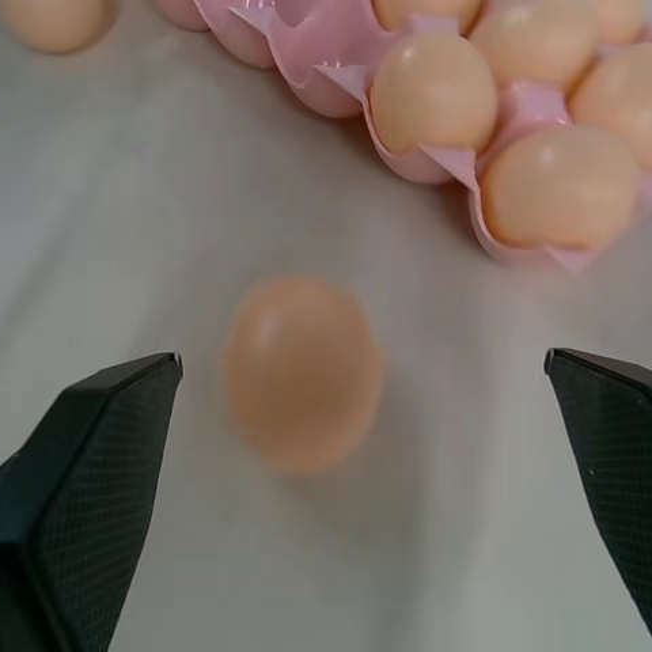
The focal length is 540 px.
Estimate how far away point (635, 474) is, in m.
0.074
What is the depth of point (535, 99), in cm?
16.6
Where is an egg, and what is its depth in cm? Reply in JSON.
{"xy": [433, 95], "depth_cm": 15.5}
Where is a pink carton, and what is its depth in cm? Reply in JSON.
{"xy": [328, 46], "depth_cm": 18.2}
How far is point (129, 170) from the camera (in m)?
0.193
